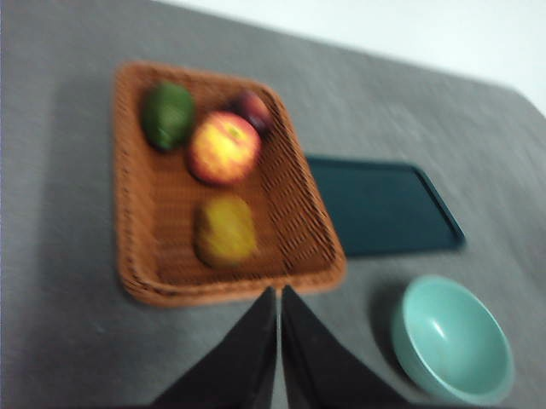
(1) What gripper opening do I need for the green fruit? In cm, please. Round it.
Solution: 5 centimeters.
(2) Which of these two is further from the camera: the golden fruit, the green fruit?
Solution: The green fruit.
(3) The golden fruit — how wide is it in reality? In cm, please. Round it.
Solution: 5 centimeters.
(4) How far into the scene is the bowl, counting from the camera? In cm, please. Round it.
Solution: 42 centimeters.
